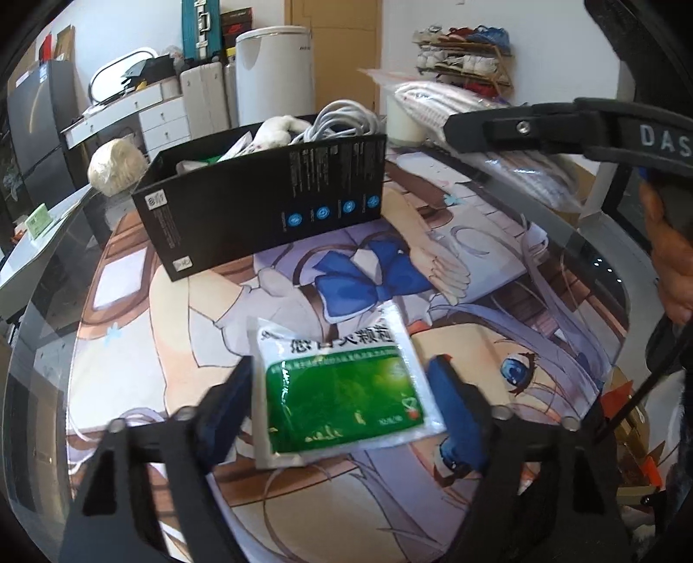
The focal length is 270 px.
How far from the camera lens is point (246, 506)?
0.08 m

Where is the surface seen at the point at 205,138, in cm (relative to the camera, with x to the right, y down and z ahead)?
(-13.2, -14.1, 19.7)

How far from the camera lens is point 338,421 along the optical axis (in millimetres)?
97

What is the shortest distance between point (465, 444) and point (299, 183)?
16.8cm

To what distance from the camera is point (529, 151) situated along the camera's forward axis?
7.9 centimetres

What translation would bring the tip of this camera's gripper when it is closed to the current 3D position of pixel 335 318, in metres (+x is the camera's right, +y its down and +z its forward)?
(-0.005, -0.018, 0.016)

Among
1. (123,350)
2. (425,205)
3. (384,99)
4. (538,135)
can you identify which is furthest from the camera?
(384,99)

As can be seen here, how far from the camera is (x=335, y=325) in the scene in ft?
0.47

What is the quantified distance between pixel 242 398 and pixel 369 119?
0.18 meters

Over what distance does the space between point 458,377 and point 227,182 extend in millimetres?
159

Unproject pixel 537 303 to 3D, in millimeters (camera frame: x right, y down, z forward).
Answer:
(138, 11, 154)

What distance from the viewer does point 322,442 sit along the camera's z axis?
93 mm

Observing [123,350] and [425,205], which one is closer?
[123,350]

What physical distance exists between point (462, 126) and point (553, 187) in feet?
0.15

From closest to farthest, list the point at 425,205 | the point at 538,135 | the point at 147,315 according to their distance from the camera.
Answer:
the point at 538,135 → the point at 147,315 → the point at 425,205

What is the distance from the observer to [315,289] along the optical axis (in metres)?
0.16

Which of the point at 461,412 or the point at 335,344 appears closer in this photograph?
the point at 461,412

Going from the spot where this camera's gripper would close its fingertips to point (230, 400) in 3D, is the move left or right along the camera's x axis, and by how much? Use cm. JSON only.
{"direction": "left", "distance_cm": 3.9}

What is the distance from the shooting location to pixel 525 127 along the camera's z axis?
0.07 m

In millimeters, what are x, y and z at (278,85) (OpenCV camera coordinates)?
(-109, -329, 332)

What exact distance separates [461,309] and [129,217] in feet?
1.21

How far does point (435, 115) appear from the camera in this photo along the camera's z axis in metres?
0.10

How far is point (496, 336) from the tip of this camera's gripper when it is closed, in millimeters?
89

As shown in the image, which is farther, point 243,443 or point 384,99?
point 384,99

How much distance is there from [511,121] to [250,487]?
0.18 metres

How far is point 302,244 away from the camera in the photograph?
192mm

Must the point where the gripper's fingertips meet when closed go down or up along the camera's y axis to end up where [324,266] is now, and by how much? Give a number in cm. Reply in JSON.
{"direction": "up", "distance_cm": 4.9}
